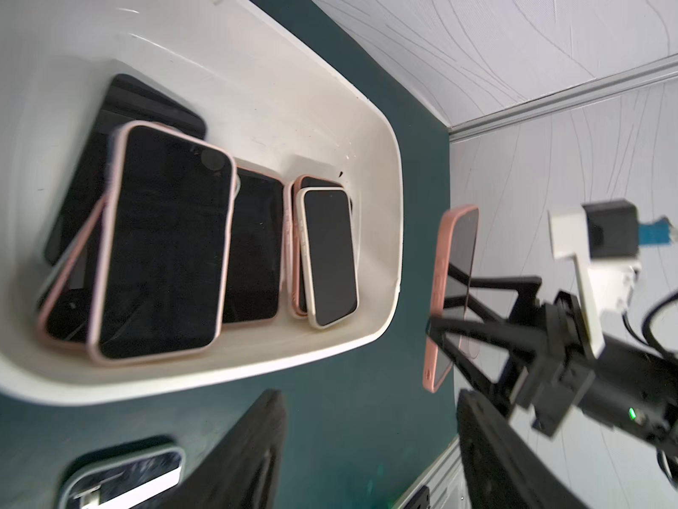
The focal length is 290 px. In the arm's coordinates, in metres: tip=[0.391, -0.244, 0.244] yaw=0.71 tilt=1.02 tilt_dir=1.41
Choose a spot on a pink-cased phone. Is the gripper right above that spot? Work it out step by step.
Pink-cased phone: at (120, 135)
Where the gripper would land: (181, 341)
Gap right in the image ≈ -0.042 m
Gap up in the image ≈ 0.129 m
Image right, in the arm's axes = (cos(yaw), sin(yaw)) = (cos(0.71), sin(0.71)) = (0.758, 0.652)
Image up, in the arm's axes = (-sin(yaw), cos(yaw)) = (-0.652, 0.758)
Move = gap right × image right + gap up × image up = -0.042 × (0.758, 0.652) + 0.129 × (-0.652, 0.758) = (-0.116, 0.070) m
New position = tip + move = (0.391, -0.244) + (-0.116, 0.070) = (0.275, -0.174) m
Distance to move = √((-0.116)² + 0.070²) = 0.135 m
Lined up (within 0.02 m)? 0.135 ≥ 0.02, so no
